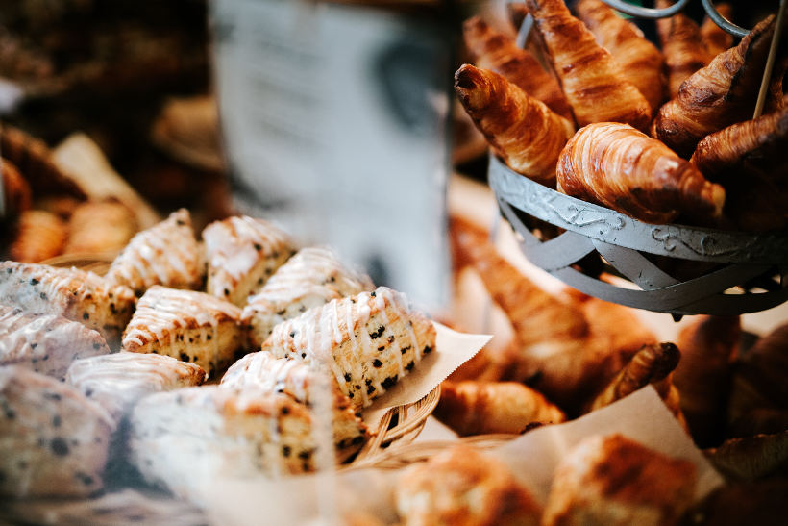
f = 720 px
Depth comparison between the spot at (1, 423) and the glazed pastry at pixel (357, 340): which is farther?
The glazed pastry at pixel (357, 340) is the more distant one.
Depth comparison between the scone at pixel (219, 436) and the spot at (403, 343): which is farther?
The spot at (403, 343) is the more distant one.
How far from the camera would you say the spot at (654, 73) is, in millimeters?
Depth: 506 mm.
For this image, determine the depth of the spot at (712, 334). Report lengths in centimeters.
The spot at (712, 334) sits about 57.6 cm away.
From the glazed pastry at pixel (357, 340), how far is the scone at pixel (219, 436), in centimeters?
Close to 11.6 cm.
